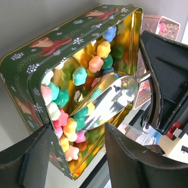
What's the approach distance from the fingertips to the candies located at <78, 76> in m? 0.076 meters
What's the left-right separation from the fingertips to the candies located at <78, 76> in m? Right: 0.001 meters
